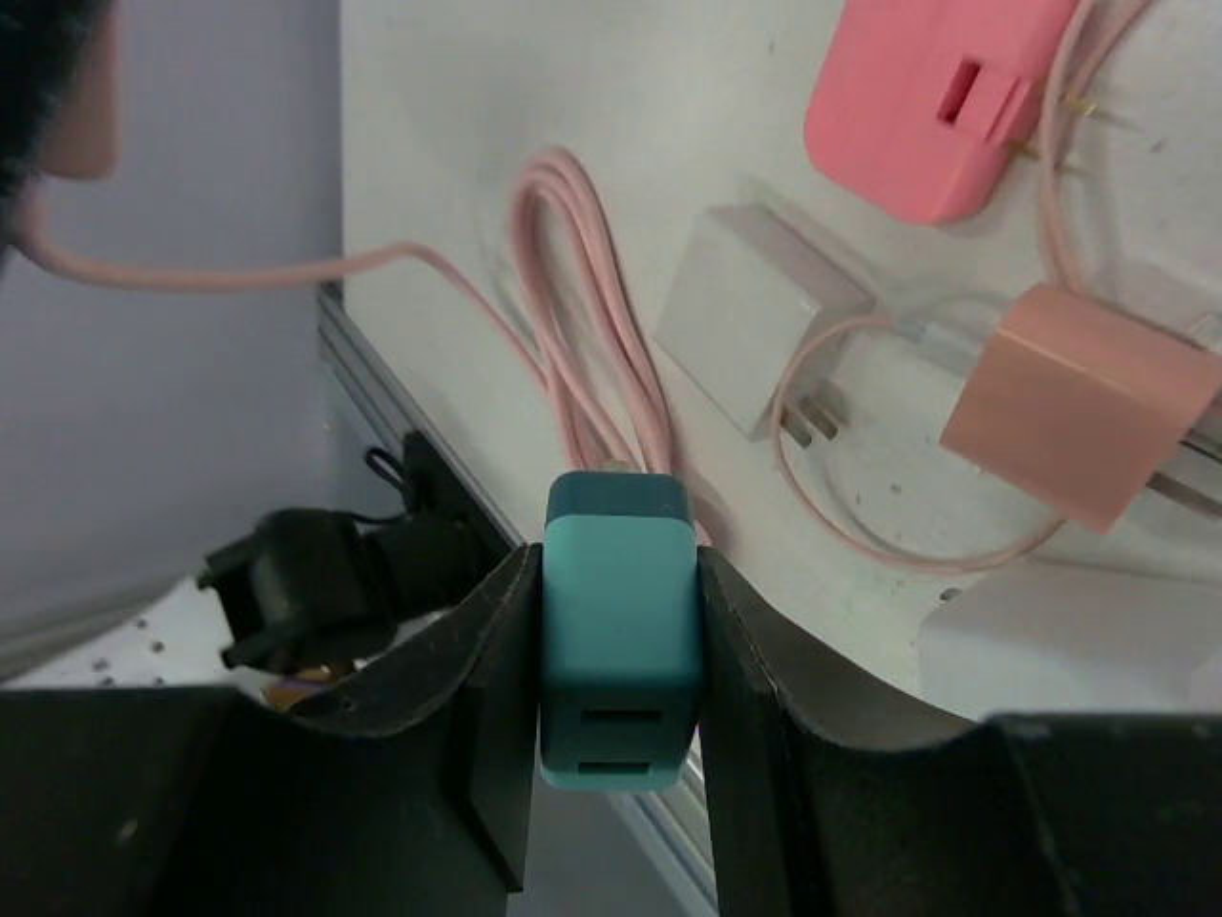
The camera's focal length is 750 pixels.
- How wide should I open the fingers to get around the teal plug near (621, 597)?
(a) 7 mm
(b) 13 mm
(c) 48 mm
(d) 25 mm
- d
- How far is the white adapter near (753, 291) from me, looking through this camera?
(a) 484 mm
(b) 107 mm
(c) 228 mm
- c
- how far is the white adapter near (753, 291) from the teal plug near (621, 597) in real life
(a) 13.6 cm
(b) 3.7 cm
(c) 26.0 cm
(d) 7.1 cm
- a
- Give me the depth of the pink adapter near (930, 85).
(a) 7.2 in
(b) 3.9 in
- a
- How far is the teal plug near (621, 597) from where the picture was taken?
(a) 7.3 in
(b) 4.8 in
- b
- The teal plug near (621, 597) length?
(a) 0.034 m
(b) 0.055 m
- b
